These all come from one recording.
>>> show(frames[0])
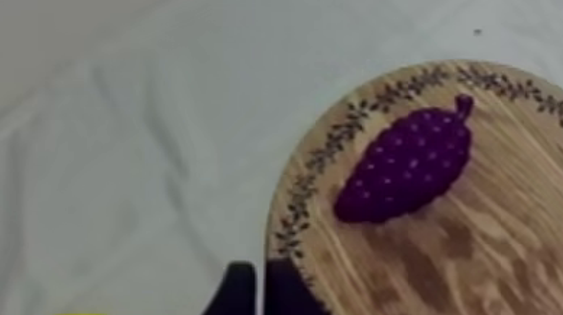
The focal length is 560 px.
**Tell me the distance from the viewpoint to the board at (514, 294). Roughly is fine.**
40 cm.

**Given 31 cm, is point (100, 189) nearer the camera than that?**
No.

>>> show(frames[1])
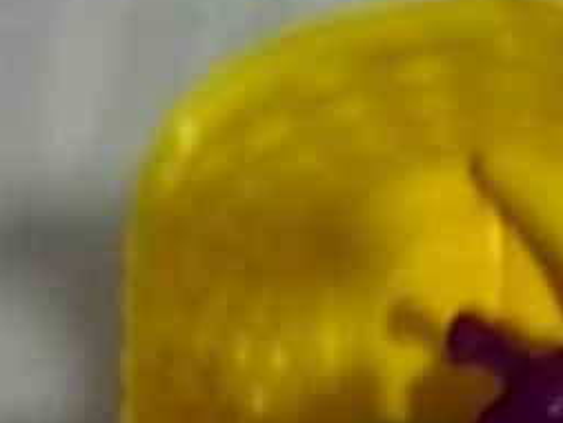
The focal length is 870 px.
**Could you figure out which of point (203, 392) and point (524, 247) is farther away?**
Point (524, 247).

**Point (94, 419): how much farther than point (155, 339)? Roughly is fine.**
12 cm.

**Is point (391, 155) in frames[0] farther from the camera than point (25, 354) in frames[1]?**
Yes.

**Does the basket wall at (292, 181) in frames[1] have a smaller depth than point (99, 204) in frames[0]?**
Yes.

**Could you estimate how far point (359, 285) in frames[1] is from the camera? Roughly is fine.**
30 cm.

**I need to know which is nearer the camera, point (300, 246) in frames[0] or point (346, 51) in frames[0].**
Point (300, 246) in frames[0].

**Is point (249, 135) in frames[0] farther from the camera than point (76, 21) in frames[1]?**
Yes.

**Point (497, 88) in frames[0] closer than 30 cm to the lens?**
No.

